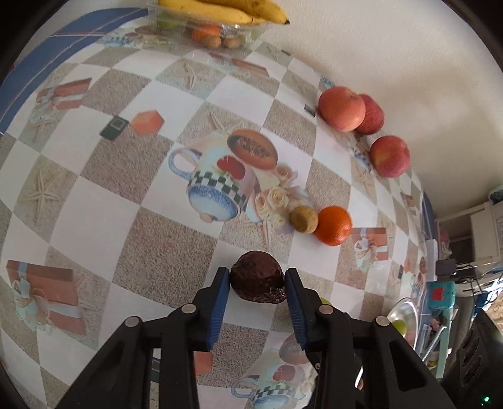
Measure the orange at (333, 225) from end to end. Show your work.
Real size ≈ 3.7 cm
Opposite edges: (329, 245), (338, 206)
Size in the image = √((338 − 329)² + (245 − 206)²) = 40 px
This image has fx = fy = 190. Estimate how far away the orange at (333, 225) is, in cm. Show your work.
Distance = focal length × real size / size in the image = 190 × 3.7 / 40 = 17.6 cm
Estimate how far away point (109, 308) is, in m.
0.097
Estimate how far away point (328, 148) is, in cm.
22.1
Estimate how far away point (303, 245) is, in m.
0.178
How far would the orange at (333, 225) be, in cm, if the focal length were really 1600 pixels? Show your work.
Distance = focal length × real size / size in the image = 1600 × 3.7 / 40 = 148.0 cm
